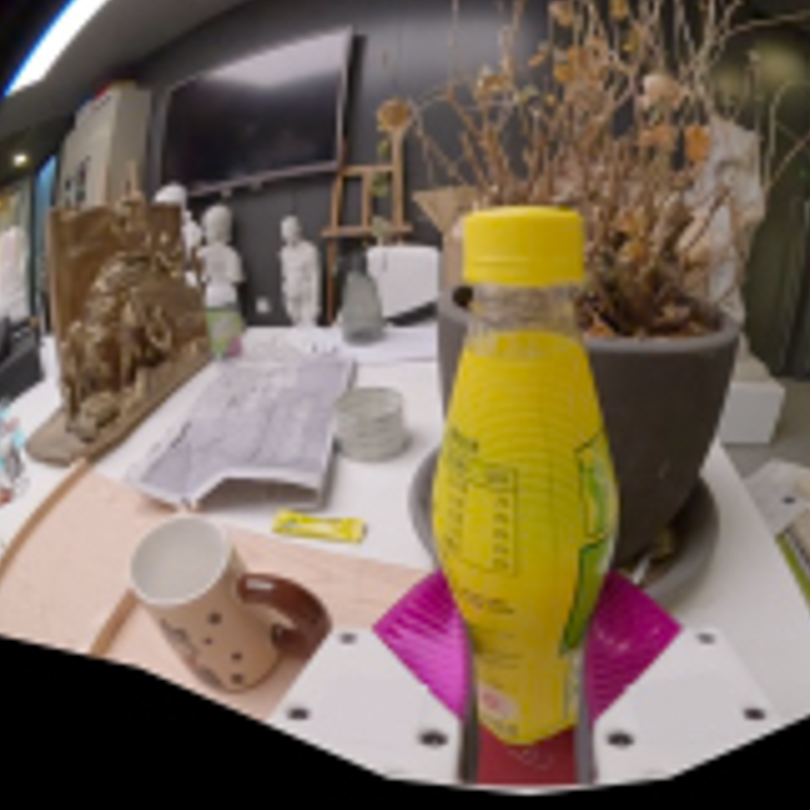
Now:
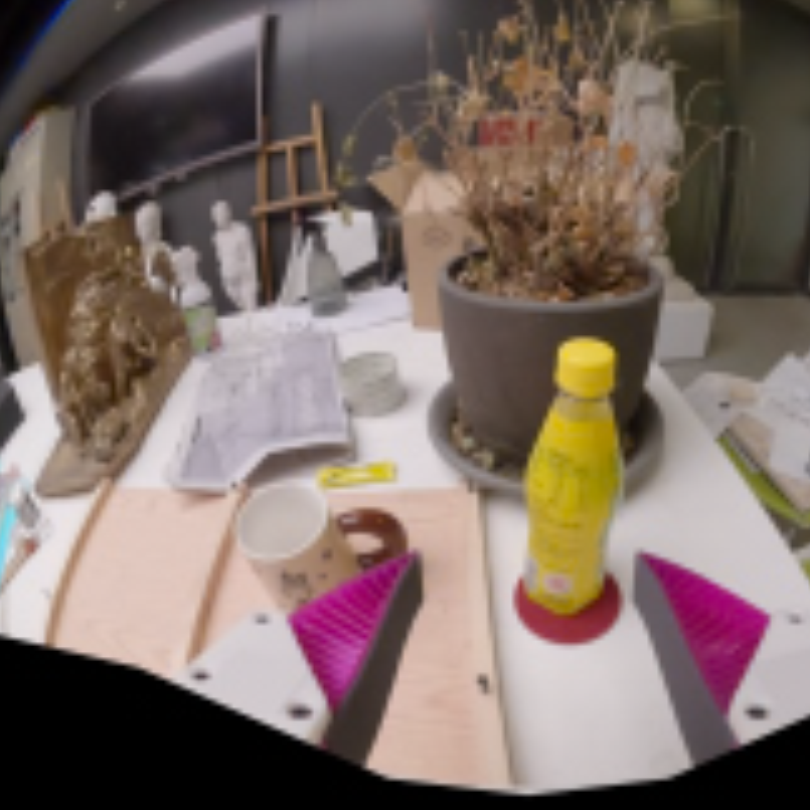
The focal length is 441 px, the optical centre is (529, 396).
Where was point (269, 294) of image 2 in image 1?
[328, 319]
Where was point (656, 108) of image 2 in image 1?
[742, 173]
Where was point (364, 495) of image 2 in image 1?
[319, 553]
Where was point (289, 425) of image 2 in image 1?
[269, 451]
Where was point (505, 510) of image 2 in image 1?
hidden
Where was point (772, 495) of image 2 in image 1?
out of view
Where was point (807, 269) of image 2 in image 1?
out of view
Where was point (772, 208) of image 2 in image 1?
out of view
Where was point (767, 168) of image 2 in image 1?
out of view
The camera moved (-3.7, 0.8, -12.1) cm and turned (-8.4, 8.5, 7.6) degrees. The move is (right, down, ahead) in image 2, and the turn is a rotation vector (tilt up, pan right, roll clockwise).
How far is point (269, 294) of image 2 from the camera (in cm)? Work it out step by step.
In image 1: (328, 319)
Lens distortion: too large to triangulate
Estimated depth ≈ 222.8 cm
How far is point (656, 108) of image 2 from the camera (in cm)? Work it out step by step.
In image 1: (742, 173)
Lens distortion: too large to triangulate
Estimated depth ≈ 165.9 cm
